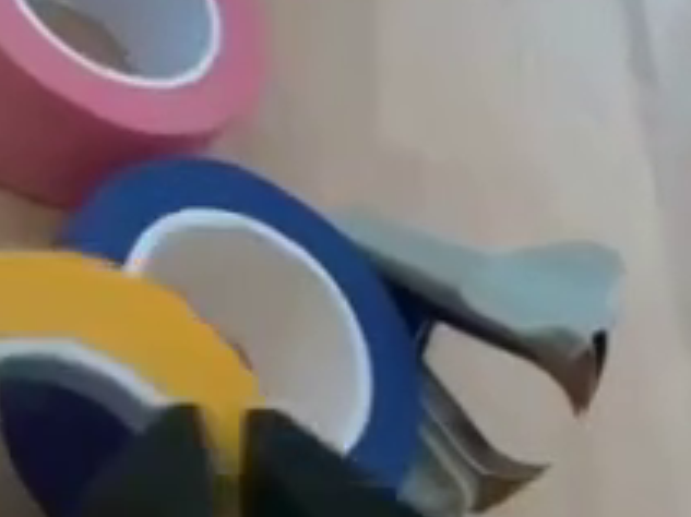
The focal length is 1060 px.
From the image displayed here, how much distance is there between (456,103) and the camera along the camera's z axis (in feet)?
0.887

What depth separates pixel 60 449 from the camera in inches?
5.47

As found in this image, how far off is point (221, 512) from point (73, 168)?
0.083 metres

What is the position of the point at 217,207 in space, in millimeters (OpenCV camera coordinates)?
(-20, -8, 163)

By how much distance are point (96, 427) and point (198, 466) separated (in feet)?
0.160

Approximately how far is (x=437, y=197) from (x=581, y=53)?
105 mm

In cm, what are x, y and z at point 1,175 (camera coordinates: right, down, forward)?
(-5.6, -1.4, 16.6)

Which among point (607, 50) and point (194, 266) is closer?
point (194, 266)

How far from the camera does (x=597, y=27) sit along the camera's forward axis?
34.2cm

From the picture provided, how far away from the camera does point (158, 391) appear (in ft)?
0.339

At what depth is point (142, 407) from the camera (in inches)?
4.08

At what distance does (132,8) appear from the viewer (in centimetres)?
19.3

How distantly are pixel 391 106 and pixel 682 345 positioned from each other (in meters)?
0.092

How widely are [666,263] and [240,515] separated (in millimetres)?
215

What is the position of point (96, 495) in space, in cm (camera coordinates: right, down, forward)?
(-1.9, 1.9, 8.0)

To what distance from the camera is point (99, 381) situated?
0.340 feet

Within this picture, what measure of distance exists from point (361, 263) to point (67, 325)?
0.079 m

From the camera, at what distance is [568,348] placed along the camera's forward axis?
16.7 cm

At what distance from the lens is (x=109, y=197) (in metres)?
0.151
